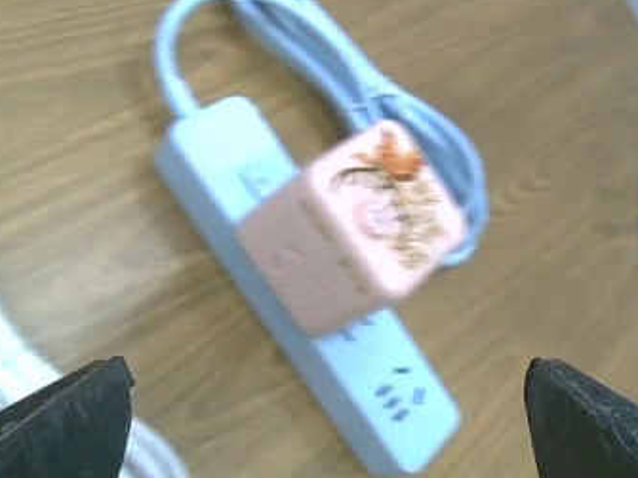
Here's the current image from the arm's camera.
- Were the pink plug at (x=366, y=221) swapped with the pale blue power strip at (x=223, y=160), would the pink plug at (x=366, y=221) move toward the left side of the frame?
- yes
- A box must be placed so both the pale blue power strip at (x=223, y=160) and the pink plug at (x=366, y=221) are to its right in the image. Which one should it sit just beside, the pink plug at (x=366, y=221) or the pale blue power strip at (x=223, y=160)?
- the pale blue power strip
